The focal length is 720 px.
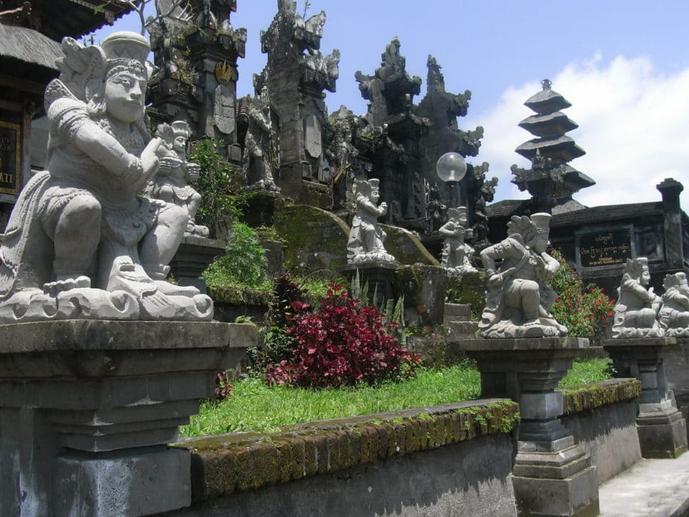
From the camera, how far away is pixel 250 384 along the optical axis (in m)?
7.59

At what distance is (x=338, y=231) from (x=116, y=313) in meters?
10.9

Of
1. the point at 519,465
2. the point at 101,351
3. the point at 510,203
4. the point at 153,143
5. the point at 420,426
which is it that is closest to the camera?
the point at 101,351

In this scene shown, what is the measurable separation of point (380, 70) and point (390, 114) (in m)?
1.74

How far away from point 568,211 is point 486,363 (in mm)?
22595

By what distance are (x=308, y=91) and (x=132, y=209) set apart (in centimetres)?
1773

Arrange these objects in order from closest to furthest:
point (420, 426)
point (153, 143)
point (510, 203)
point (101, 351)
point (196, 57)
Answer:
point (101, 351) < point (153, 143) < point (420, 426) < point (196, 57) < point (510, 203)

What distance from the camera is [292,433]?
3718 millimetres

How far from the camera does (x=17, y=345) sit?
2532 mm

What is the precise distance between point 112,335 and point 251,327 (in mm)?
615

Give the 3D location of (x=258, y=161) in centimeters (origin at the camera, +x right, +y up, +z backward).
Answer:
(-192, 214, -1597)

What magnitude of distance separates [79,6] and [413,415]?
10775 millimetres

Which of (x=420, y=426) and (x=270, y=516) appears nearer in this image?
(x=270, y=516)

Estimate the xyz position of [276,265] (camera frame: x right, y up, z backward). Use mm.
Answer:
(-1181, -121, -12410)

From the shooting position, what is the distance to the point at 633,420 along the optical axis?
9310mm

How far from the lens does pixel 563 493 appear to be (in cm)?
564

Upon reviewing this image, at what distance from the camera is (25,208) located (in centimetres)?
300

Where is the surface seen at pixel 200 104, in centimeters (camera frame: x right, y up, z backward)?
(-332, 354, -1663)

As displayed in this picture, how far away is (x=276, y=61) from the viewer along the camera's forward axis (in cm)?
2066

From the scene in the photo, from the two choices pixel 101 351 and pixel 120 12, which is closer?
pixel 101 351

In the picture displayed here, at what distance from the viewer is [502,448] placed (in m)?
5.72

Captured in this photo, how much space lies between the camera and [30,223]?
2.93 m
